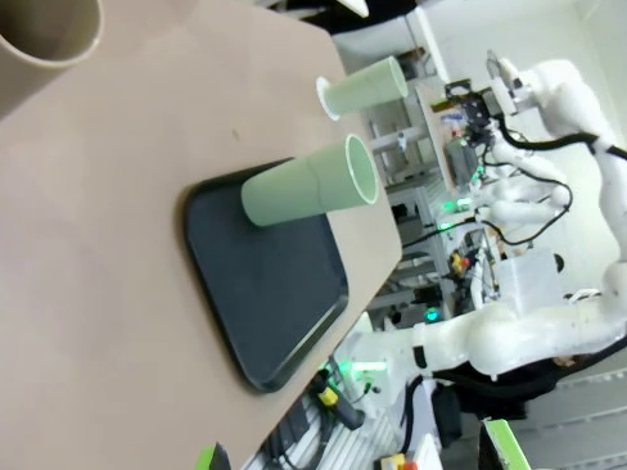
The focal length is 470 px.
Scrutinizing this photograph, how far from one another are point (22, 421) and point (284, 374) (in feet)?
1.127

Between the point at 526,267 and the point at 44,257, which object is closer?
the point at 44,257

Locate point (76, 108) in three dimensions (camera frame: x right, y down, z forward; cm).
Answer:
(-22.3, -12.2, 39.3)

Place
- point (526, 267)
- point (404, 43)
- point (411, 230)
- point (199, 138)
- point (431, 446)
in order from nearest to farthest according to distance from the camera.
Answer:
point (199, 138), point (431, 446), point (526, 267), point (411, 230), point (404, 43)

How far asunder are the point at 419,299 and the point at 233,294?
2270mm

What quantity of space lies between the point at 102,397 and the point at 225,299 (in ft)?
0.659

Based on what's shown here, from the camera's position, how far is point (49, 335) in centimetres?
31.9

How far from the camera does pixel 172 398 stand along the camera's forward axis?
41.3cm

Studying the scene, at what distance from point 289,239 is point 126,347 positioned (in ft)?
1.114

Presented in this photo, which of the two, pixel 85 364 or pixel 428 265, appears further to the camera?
pixel 428 265

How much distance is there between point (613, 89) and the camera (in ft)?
12.331

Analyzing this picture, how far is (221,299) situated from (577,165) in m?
4.442

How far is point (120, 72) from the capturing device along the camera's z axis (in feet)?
1.490

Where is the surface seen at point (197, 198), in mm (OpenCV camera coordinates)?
(-132, -42, 521)

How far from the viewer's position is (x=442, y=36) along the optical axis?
4100mm

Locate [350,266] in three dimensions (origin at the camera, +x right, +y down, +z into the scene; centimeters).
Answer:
(6.7, 5.8, 86.0)

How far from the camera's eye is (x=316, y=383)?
87.9 cm

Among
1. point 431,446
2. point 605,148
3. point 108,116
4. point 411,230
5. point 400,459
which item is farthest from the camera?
point 411,230

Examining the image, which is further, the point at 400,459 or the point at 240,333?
the point at 400,459

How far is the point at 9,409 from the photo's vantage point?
269mm

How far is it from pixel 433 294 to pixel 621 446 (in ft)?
7.165

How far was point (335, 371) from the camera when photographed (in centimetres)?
99.7

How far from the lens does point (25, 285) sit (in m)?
0.311
